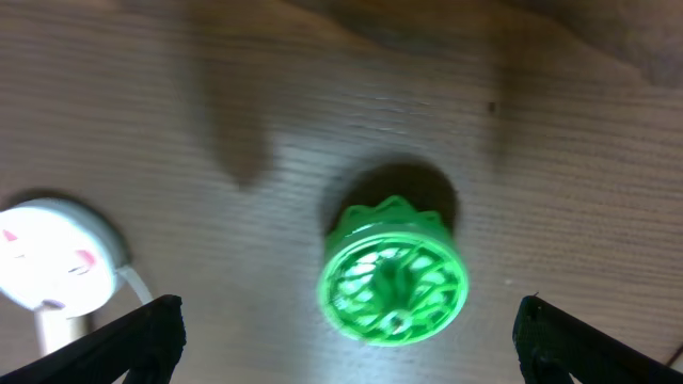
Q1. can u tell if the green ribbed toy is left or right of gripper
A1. right

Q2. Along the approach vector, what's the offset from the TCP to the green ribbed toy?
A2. 14 mm

